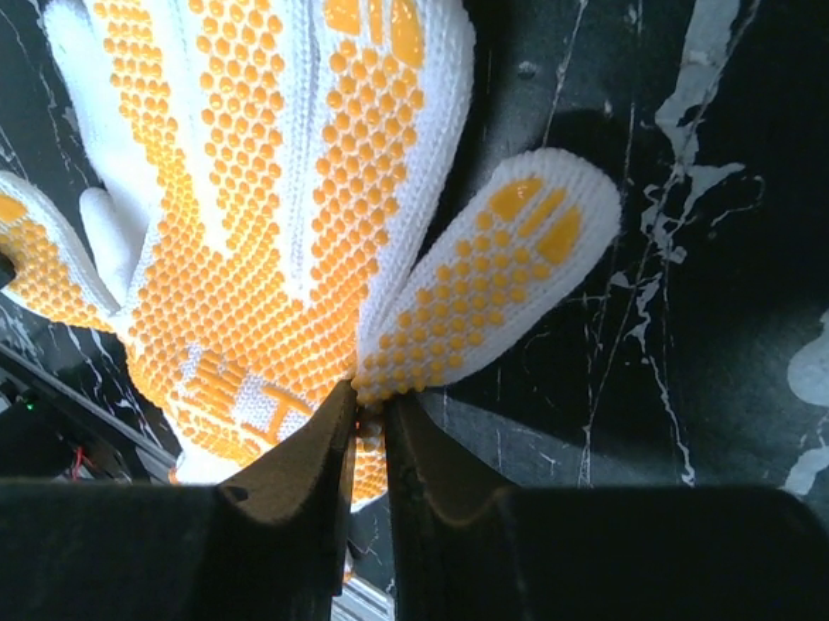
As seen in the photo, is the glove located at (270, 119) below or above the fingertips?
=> Above
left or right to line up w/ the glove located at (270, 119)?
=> Left
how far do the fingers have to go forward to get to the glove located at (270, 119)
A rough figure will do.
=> 1 inch
